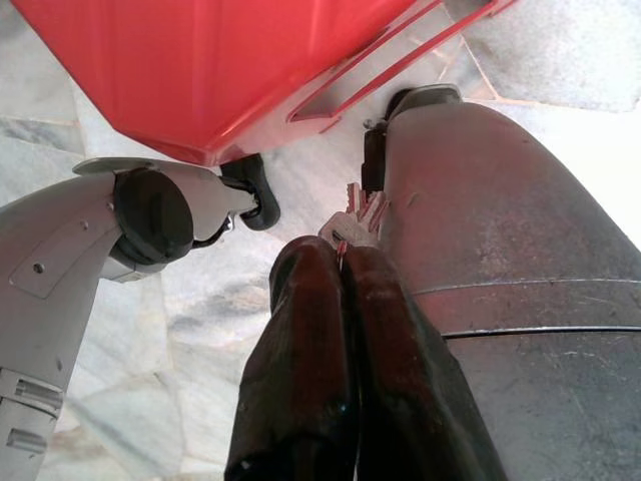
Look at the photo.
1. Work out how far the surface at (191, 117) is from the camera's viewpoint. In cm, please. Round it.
19 cm
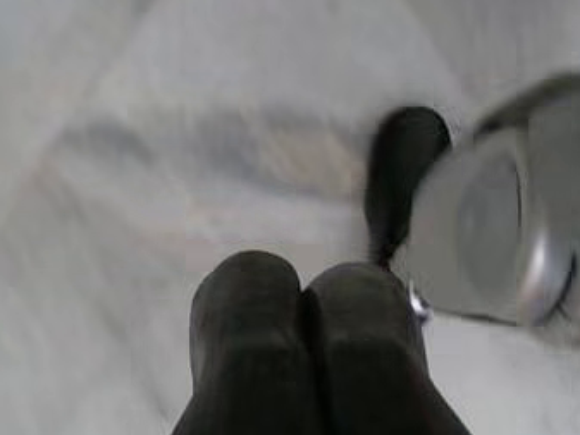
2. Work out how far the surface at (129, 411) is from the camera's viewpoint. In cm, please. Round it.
63 cm
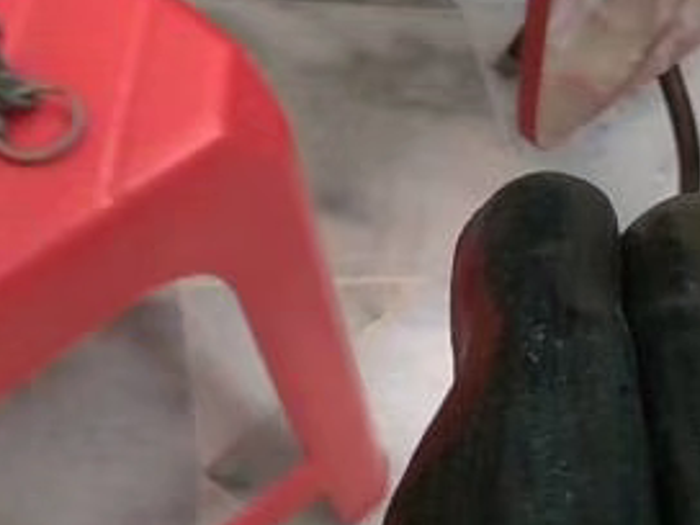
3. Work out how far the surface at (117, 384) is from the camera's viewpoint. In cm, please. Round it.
91 cm
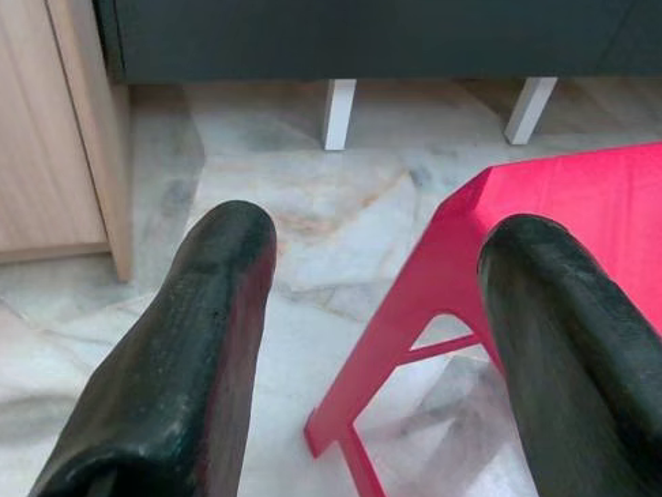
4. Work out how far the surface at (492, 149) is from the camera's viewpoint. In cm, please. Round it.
115 cm
